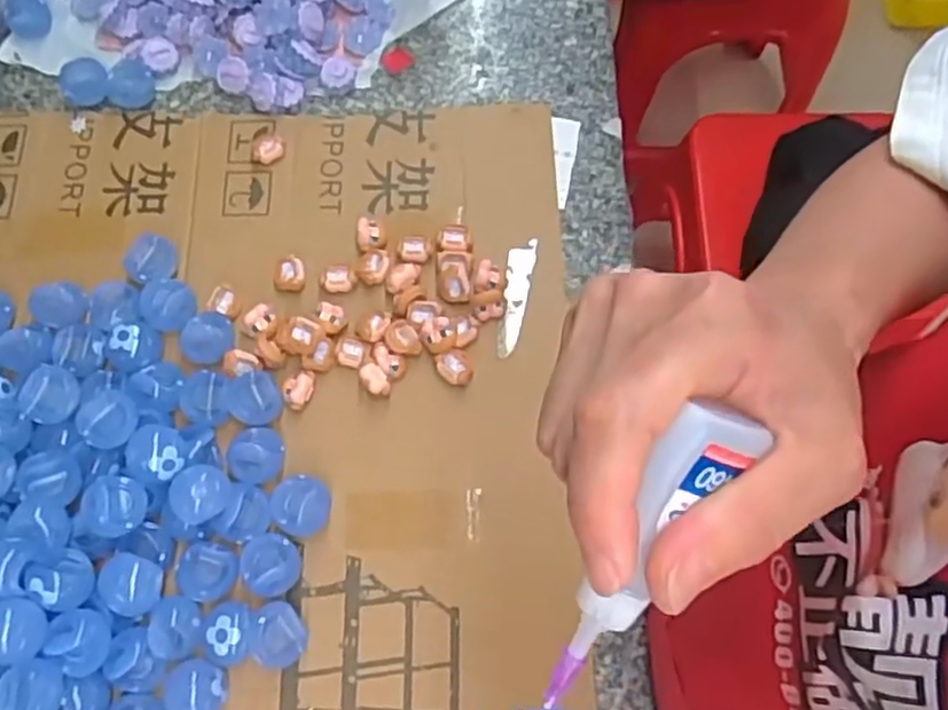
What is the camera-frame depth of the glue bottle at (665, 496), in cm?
19.8
